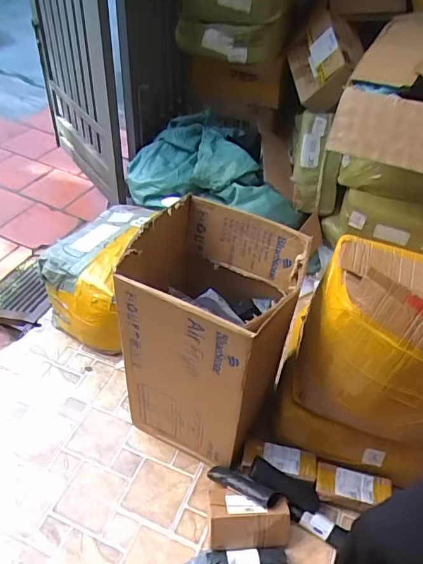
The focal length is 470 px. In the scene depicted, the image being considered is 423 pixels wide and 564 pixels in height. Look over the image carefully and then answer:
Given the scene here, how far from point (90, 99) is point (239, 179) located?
0.833m

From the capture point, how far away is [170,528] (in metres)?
1.214

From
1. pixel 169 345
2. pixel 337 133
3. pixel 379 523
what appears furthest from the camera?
pixel 337 133

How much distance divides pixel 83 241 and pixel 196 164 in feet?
1.831

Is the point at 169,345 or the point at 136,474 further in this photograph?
the point at 136,474

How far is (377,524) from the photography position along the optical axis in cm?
60.8

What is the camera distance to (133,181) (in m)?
1.978

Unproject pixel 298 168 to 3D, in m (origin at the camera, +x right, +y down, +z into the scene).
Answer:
(0.357, -0.467, 1.924)

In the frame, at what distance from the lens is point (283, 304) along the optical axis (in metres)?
0.956

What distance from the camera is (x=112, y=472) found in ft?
4.304

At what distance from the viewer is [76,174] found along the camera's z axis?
8.625ft

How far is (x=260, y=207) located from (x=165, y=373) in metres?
0.862

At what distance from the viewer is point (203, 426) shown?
1244 mm

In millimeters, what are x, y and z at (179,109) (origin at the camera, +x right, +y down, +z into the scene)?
(-148, -793, 2153)

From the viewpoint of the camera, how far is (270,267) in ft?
3.944

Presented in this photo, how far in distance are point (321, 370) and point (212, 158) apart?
103.8 cm

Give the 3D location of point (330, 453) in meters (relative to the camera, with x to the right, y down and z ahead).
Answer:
(0.330, 0.476, 1.288)

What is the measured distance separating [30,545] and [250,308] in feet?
2.743

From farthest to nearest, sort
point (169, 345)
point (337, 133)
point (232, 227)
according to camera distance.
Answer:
point (337, 133) > point (232, 227) > point (169, 345)

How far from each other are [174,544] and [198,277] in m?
0.693

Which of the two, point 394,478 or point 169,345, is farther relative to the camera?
point 394,478

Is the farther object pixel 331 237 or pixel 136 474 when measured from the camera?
pixel 331 237

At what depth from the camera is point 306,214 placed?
6.199ft
